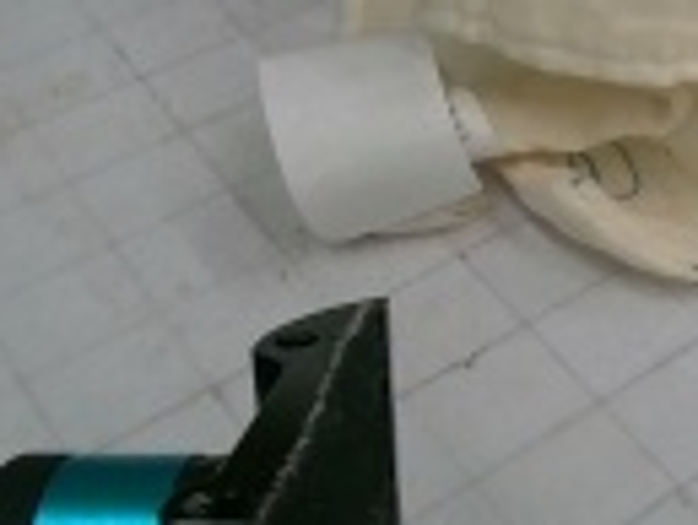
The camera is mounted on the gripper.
depth at the white label at (354,132): 202mm
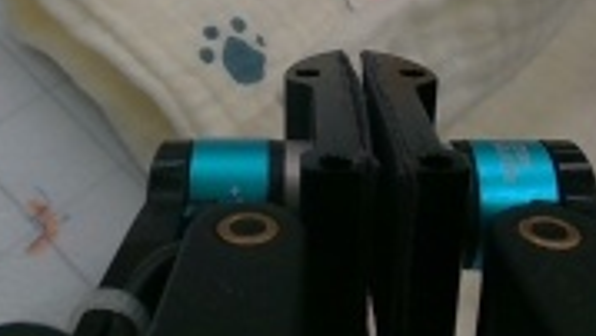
depth at the spot at (451,174): 79mm
